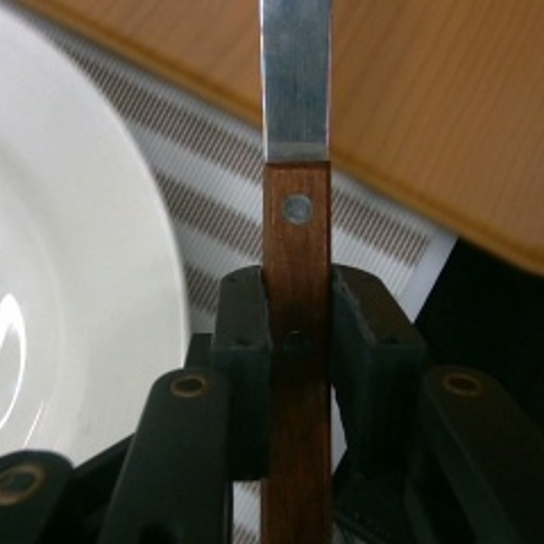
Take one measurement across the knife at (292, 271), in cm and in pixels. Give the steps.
Actual size ~ 1.2 cm
Endpoints: (264, 271), (329, 271)
Apparent size = 329 - 264 = 65 px
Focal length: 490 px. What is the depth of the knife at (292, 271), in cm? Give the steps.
Depth = focal length * actual size / apparent size = 490 * 1.2 / 65 = 9.0 cm
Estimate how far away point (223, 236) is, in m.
0.167
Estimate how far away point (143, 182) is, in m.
0.134
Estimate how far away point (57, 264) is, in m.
0.156
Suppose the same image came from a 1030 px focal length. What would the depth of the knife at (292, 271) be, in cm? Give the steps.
Depth = focal length * actual size / apparent size = 1030 * 1.2 / 65 = 19.0 cm
